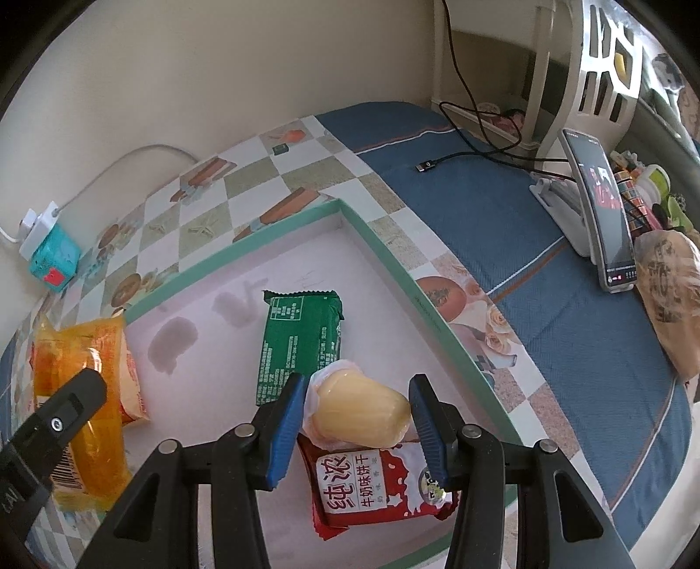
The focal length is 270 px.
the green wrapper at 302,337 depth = 14.8 centimetres.
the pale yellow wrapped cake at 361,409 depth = 11.1 centimetres.
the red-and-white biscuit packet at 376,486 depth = 10.7 centimetres.
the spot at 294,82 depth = 30.2 centimetres.
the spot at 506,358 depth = 15.9 centimetres.
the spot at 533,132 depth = 26.7 centimetres.
